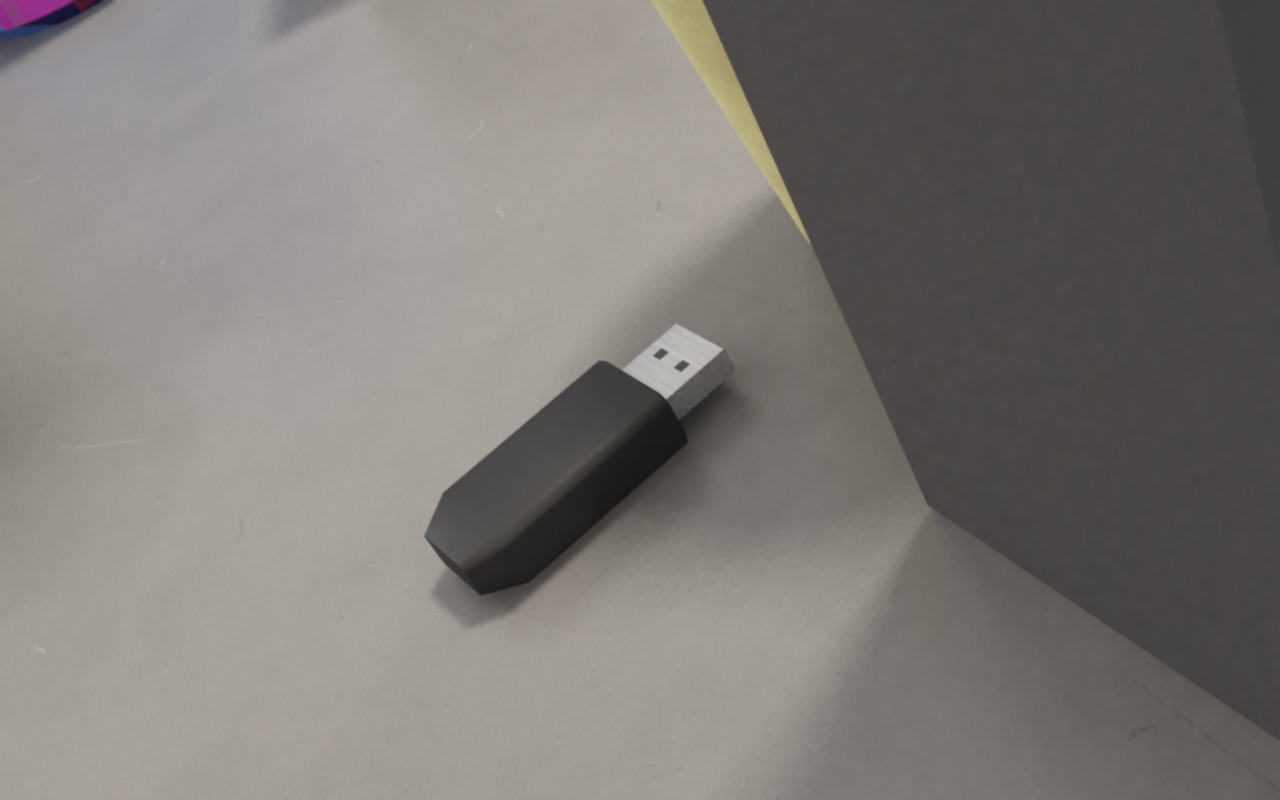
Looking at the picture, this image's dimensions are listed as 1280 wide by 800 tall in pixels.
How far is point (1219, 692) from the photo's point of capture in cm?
17.0

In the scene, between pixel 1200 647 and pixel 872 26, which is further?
pixel 1200 647

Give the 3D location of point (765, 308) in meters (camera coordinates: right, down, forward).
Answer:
(0.019, -0.014, 0.251)

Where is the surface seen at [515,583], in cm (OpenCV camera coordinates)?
(-1.7, 2.5, 22.7)

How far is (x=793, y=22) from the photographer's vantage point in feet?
0.491

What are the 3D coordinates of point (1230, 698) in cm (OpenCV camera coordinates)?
(5.9, 3.0, 16.9)

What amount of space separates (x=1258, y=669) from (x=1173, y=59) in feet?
0.241

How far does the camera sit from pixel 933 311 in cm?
16.6

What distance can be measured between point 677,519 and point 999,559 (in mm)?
47

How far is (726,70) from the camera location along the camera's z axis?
0.733 ft

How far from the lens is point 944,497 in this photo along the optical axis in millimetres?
200

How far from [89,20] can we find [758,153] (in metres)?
0.300

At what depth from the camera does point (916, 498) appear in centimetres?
21.0

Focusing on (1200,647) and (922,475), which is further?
(922,475)

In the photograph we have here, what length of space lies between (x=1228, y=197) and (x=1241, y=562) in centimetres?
4.6

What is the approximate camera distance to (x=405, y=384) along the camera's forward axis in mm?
276

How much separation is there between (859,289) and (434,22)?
221 mm

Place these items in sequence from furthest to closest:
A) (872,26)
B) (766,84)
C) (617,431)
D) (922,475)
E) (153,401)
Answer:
(153,401)
(617,431)
(922,475)
(766,84)
(872,26)

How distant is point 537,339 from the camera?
0.270 metres

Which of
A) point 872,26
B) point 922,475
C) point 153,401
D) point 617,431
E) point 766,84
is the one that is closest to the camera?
point 872,26

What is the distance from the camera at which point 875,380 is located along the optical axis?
19.3 centimetres

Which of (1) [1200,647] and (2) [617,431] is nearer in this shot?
(1) [1200,647]
